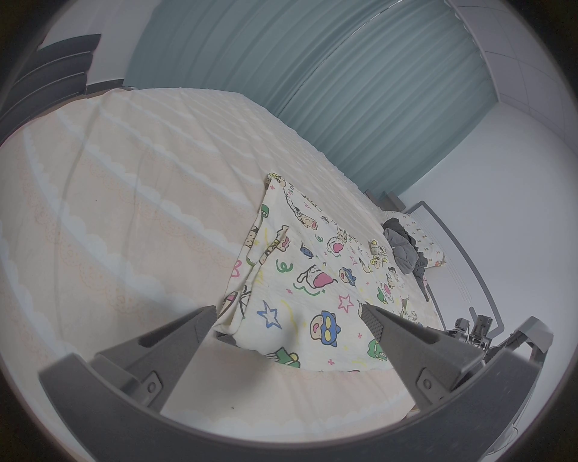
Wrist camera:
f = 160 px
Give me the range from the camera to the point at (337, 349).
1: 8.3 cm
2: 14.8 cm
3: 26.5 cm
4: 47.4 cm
2
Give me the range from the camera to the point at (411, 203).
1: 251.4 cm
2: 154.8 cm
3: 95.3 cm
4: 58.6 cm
2
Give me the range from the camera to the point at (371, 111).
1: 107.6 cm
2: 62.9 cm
1
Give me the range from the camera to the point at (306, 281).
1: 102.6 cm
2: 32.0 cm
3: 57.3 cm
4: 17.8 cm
4
